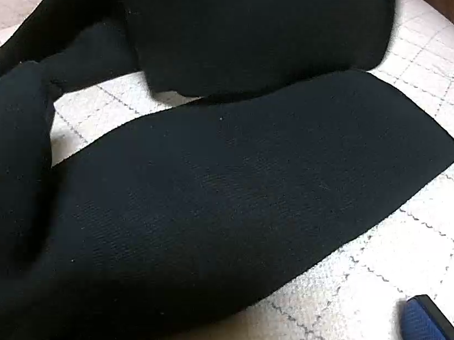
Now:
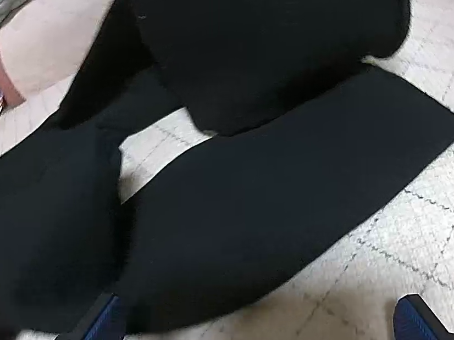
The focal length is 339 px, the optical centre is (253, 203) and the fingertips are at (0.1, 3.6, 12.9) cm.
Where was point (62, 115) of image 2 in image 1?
out of view
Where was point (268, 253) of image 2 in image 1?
[245, 258]
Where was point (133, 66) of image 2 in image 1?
[90, 16]
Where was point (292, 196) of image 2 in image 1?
[276, 193]
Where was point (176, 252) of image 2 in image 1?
[120, 237]
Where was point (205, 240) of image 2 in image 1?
[161, 228]
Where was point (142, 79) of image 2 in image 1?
[95, 33]
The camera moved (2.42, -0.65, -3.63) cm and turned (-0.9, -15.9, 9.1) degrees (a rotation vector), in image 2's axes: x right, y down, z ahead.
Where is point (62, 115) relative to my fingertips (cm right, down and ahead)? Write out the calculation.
Match in image 1: out of view, so can't triangulate
Depth ≈ 28.2 cm
Right of the camera ≈ -18.4 cm
Down from the camera ≈ -8.5 cm
Offset = (right, down, depth) − fingertips = (-18.4, -8.5, 28.2) − (0.1, 3.6, 12.9) = (-18.5, -12.1, 15.3) cm
Would the fingertips close on that exact spot? no
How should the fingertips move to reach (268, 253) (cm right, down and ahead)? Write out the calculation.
Match in image 1: (245, 258)
Lens distortion: small
With the camera's turn undone = (245, 258) rotated by (0.9, 15.9, -9.1) degrees = (349, 247)
Disparity in x = 349 − 268 = 81 px
Pixels from centre = 349 − 253 = 96 px
Depth = (focal length × move right − pixels from centre × move ahead) / disparity = (339 × 2.42 − 96 × (-3.63)) / 81 = (820.38 − (-348.48)) / 81 = 1168.86 / 81 = 14.4 cm
Right of the camera = (x − centre x) × depth / focal length = (268 − 253) × 14.4 / 339 = 0.6 cm
Down from the camera = (y − centre y) × depth / focal length = (253 − 203) × 14.4 / 339 = 2.1 cm
Offset = (right, down, depth) − fingertips = (0.6, 2.1, 14.4) − (0.1, 3.6, 12.9) = (0.5, -1.5, 1.5) cm
Would the fingertips close on that exact spot? no
